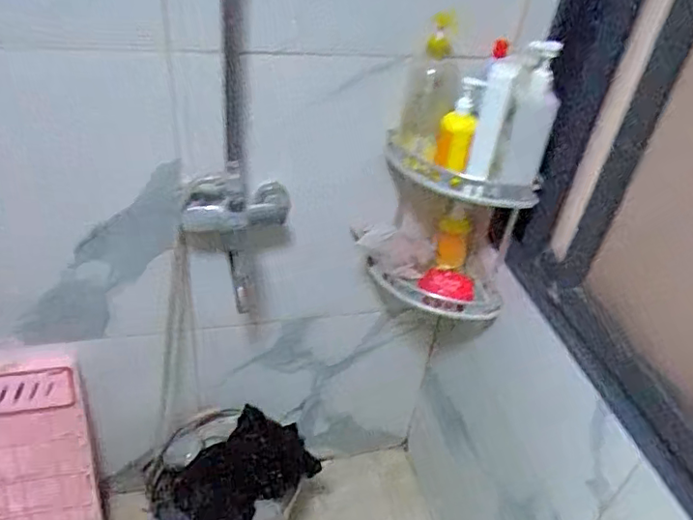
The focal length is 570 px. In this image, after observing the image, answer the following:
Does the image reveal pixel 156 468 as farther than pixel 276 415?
No

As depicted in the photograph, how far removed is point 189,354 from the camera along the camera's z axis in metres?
1.265

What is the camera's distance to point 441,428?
1.684 m

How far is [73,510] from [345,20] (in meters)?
1.230

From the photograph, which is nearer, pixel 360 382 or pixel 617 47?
pixel 617 47

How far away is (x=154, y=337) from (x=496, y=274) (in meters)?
0.723

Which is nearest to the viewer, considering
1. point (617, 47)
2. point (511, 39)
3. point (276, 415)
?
point (617, 47)

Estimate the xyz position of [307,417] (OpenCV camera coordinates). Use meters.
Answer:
(-0.109, 0.443, 1.604)

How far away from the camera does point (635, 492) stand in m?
0.833

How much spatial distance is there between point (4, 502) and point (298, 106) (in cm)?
110.8

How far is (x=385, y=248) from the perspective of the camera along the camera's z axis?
47.81 inches

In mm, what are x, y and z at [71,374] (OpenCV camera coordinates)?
(-576, 240, 1189)

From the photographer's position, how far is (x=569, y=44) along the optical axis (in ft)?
2.642

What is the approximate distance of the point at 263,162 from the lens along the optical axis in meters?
1.229

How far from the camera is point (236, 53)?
91.1 centimetres

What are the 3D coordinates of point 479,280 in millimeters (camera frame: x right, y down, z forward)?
(275, 43, 1172)

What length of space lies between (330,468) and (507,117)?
1199mm

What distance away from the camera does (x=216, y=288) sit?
1154 millimetres

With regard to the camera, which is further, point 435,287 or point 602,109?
point 435,287

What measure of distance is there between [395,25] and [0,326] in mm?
913

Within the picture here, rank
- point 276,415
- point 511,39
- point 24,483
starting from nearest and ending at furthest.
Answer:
1. point 511,39
2. point 24,483
3. point 276,415

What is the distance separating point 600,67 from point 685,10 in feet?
0.469

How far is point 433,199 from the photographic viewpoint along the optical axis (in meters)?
1.212
